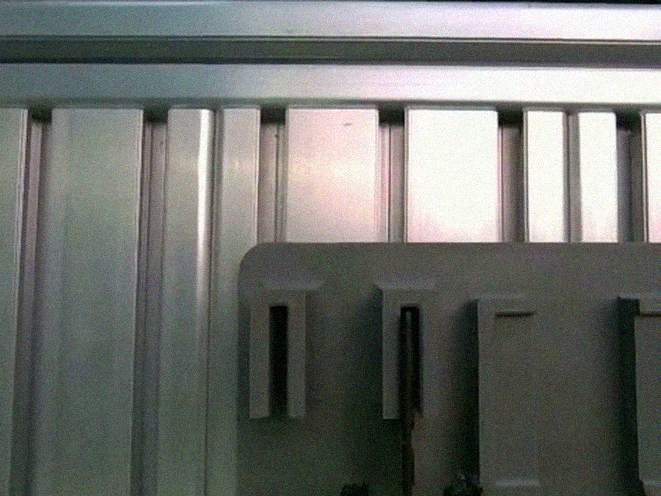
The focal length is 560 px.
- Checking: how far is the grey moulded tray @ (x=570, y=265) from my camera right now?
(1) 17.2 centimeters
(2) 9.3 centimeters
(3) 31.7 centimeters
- 1
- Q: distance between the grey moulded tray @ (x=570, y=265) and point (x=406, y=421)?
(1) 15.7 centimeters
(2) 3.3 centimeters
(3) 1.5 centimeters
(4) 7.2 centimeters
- 4
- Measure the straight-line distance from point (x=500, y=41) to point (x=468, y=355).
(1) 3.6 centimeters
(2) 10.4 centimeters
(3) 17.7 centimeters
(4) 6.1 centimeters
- 2
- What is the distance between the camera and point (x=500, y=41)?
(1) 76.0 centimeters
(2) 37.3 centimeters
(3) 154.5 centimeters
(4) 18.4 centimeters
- 4
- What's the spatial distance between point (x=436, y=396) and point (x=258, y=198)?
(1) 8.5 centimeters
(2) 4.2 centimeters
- 1
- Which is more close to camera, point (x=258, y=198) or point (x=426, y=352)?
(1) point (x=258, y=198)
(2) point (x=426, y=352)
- 2
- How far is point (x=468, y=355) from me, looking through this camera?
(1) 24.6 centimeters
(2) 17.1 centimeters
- 2
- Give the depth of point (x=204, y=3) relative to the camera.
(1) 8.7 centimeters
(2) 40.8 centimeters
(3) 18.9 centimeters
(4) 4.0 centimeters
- 3
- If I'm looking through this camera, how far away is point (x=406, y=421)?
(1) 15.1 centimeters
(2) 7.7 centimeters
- 1
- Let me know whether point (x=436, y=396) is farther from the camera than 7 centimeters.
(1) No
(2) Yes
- 2
